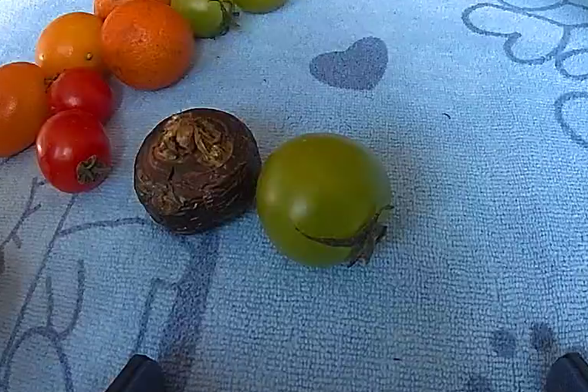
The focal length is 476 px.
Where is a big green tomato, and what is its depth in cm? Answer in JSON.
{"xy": [321, 199], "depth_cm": 11.2}
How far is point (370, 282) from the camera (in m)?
0.127
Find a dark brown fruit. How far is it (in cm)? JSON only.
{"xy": [194, 170], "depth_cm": 12.6}
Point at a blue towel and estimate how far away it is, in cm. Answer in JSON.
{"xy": [434, 263], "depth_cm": 12.9}
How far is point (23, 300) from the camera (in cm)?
12.4
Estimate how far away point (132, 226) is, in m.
0.140
